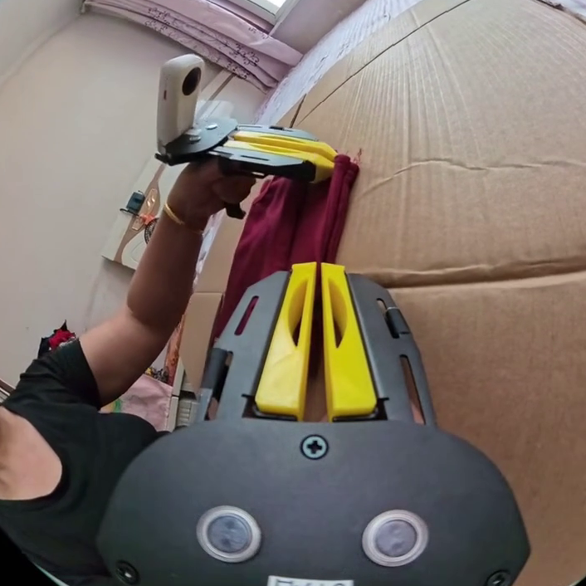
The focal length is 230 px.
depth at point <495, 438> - 9 centimetres
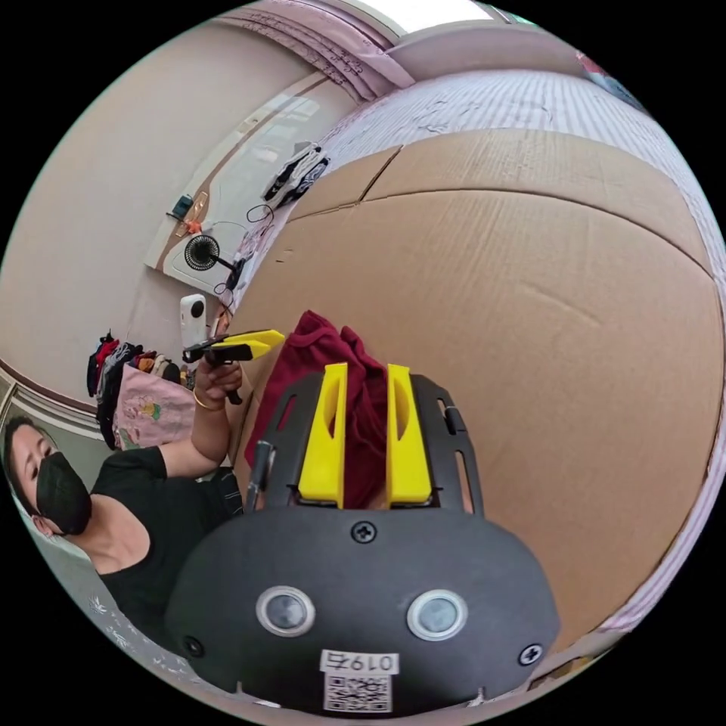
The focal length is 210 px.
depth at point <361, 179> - 56 centimetres
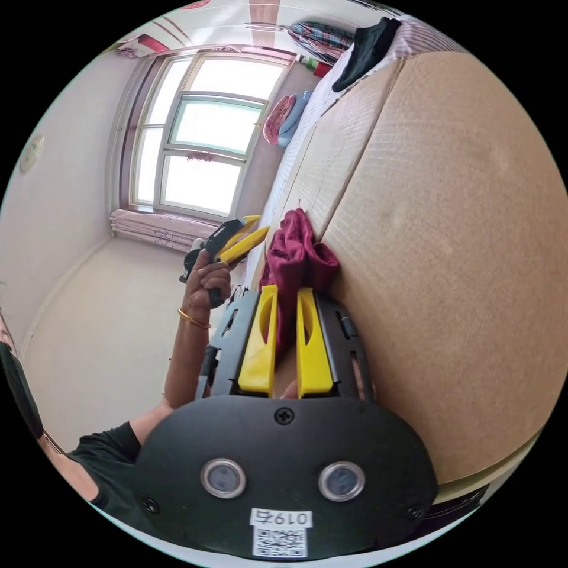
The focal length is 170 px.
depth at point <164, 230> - 284 centimetres
